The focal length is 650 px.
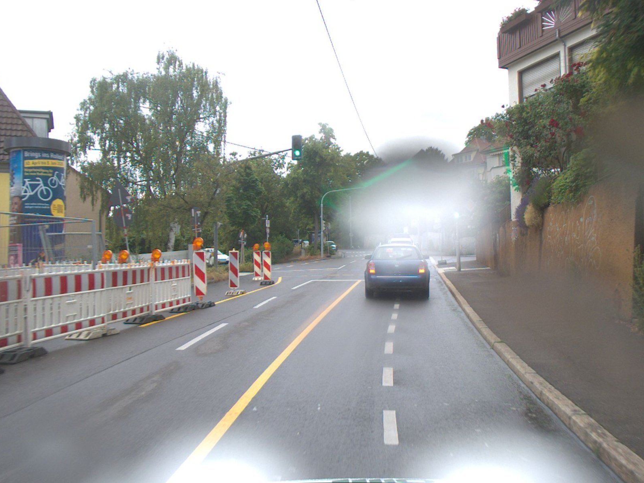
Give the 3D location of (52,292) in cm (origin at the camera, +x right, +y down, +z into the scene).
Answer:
(-380, 68, 934)

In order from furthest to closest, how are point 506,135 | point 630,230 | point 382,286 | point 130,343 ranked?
point 506,135
point 382,286
point 630,230
point 130,343

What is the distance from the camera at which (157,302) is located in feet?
49.7

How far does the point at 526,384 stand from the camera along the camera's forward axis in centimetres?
728

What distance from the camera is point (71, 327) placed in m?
9.91

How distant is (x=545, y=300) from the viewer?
14.4 m

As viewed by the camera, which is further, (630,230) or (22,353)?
(630,230)

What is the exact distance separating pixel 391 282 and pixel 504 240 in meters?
9.70

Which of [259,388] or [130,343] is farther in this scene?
[130,343]

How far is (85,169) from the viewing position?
119 feet

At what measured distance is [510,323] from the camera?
11241 mm

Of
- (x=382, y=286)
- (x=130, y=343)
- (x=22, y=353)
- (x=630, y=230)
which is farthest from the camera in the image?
(x=382, y=286)

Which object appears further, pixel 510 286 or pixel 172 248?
pixel 172 248

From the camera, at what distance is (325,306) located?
1608 centimetres

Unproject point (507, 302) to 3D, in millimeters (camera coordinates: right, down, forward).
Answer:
(4217, 1316, 14611)

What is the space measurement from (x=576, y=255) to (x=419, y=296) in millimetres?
4724

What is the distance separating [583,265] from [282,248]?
162 ft

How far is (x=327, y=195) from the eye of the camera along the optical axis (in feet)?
197

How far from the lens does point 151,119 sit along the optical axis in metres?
38.3

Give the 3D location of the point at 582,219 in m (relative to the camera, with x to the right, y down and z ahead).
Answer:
(5.67, -0.46, 13.93)

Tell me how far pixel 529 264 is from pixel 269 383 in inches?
576

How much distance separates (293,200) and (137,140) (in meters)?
29.9

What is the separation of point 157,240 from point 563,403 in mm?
31707
